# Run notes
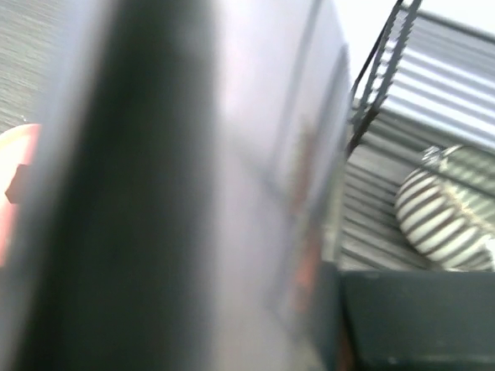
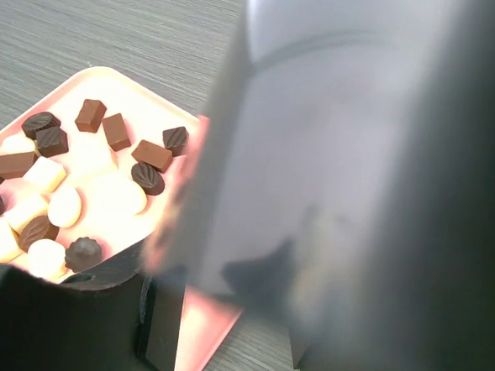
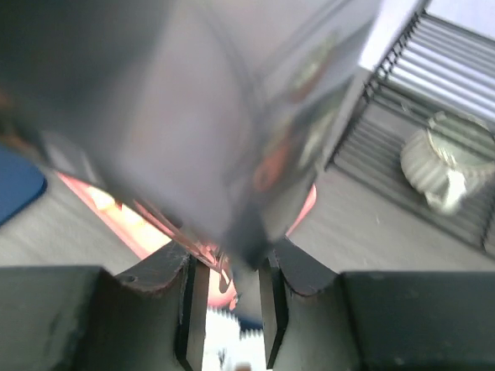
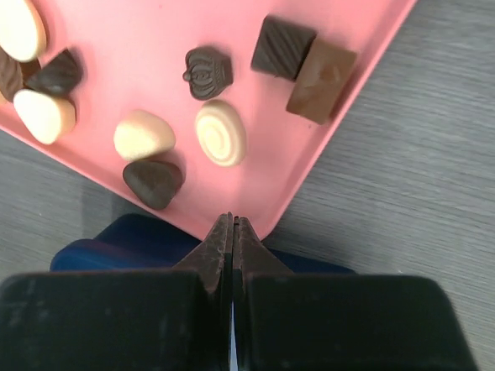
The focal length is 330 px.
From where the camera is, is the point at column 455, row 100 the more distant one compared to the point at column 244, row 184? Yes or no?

No

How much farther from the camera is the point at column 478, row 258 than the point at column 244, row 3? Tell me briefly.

Estimated 26 millimeters.

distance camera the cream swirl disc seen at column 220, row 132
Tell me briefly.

180 millimeters, roughly.

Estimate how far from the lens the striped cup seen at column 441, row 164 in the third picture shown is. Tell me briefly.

375 millimeters.

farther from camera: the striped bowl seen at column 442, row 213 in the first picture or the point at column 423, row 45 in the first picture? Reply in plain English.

Farther: the point at column 423, row 45 in the first picture

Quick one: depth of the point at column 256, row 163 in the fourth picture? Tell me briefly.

Estimated at 194 millimeters.

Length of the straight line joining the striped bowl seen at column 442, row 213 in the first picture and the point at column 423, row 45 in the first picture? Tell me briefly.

About 239 millimeters, straight-line.

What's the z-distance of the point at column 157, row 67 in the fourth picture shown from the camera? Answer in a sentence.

Its depth is about 185 millimeters.

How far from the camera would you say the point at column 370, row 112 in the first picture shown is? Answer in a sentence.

It's about 183 millimeters away.

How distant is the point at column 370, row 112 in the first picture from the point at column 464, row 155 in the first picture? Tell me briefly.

roughly 165 millimeters

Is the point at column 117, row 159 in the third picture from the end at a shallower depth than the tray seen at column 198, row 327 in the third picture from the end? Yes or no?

No

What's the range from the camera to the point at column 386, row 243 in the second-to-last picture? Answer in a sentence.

Its depth is about 412 millimeters.

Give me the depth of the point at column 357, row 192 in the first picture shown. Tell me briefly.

Around 348 millimeters.

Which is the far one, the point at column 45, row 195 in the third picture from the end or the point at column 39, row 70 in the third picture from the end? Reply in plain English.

The point at column 39, row 70 in the third picture from the end.

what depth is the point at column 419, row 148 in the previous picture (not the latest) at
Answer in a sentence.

That's 399 millimeters.

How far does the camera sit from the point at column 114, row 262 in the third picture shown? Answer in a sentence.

It's about 374 millimeters away.

